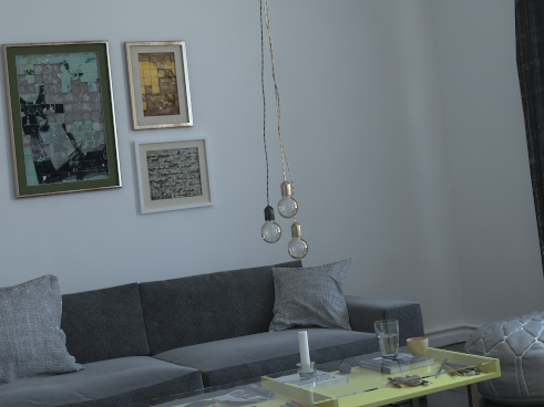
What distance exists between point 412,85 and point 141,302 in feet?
7.69

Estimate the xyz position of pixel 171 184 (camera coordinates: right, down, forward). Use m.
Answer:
(-0.56, -0.11, 5.59)

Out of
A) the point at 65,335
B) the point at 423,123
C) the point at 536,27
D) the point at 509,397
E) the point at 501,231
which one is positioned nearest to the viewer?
the point at 509,397

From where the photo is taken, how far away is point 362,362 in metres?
11.2

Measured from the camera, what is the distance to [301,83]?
5960 mm

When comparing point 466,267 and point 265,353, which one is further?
point 466,267

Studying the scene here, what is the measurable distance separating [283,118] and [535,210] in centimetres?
160

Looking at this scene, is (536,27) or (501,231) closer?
(536,27)

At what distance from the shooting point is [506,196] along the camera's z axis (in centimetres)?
585

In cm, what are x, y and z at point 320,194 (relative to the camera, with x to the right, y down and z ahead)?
(30, -6, 599)

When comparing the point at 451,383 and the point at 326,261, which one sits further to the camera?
the point at 326,261

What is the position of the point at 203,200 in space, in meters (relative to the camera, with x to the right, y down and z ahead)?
(-0.39, -0.02, 5.66)

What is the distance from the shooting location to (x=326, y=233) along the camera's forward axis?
600 centimetres

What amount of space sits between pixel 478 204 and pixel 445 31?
1148mm

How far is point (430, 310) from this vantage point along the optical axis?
6298mm

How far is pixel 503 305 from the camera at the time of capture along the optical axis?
19.7 feet

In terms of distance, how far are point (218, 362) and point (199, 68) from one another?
1923 millimetres

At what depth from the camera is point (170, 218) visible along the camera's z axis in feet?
18.3

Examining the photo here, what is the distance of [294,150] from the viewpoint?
19.4ft

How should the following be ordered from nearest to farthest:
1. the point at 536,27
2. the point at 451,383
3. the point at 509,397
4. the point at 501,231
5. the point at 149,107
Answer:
1. the point at 451,383
2. the point at 509,397
3. the point at 536,27
4. the point at 149,107
5. the point at 501,231

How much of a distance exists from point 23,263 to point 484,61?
2.93 m

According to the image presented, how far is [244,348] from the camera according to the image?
4652 mm

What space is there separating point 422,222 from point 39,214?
2.41m
